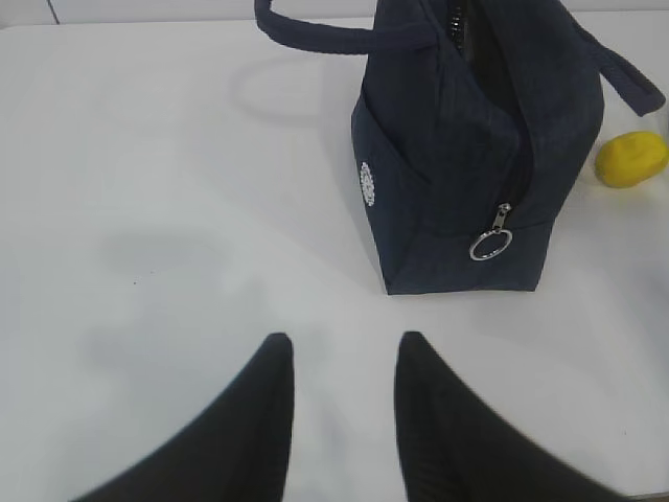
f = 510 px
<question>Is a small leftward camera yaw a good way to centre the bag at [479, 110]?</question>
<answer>no</answer>
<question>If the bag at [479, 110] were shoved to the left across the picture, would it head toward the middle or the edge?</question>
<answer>the middle</answer>
